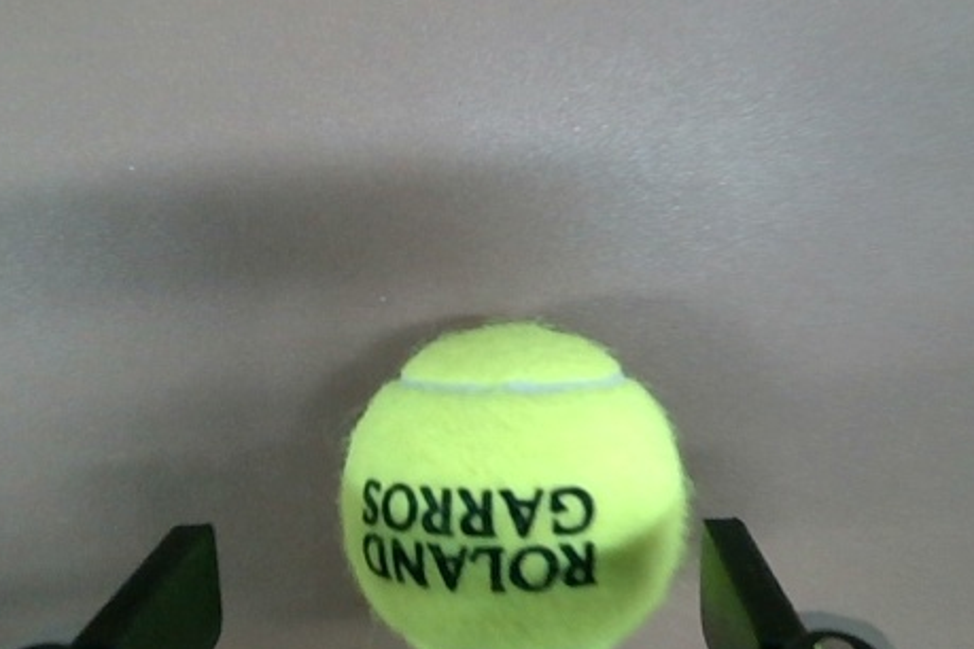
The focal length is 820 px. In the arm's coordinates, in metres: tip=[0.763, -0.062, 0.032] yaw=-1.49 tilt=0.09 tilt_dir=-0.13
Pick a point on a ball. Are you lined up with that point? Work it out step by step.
Ball: pixel (514, 503)
Going straight down, the gripper lands at: (460, 539)
Offset right in the image ≈ 0.010 m
Offset up in the image ≈ 0.015 m
Image right, in the arm's axes = (cos(yaw), sin(yaw)) = (cos(-1.49), sin(-1.49)) = (0.081, -0.997)
Image up, in the arm's axes = (-sin(yaw), cos(yaw)) = (0.997, 0.081)
Move = offset right × image right + offset up × image up = 0.010 × (0.081, -0.997) + 0.015 × (0.997, 0.081) = (0.016, -0.009) m
New position = tip + move = (0.763, -0.062) + (0.016, -0.009) = (0.779, -0.071) m
Length of the move = √(0.016² + (-0.009)²) = 0.018 m
Lined up (within 0.02 m)? 0.018 < 0.02, so yes
